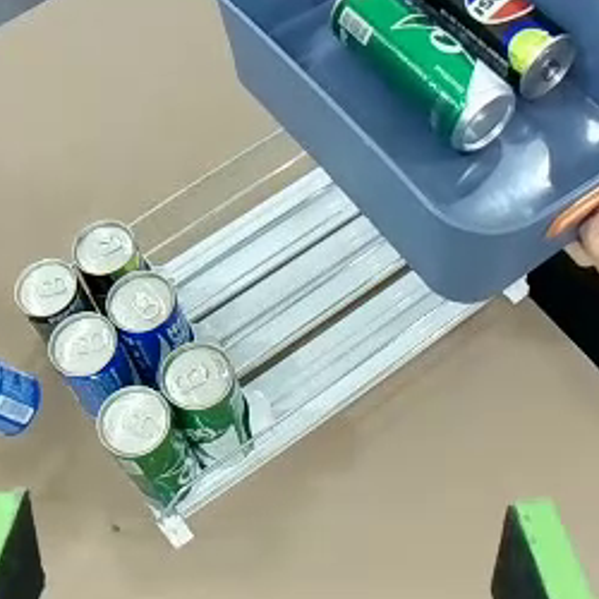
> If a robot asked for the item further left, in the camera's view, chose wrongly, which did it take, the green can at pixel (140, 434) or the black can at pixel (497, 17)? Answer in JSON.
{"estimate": "the black can"}
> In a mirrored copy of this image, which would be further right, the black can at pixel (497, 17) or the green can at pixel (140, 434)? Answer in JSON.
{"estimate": "the green can"}
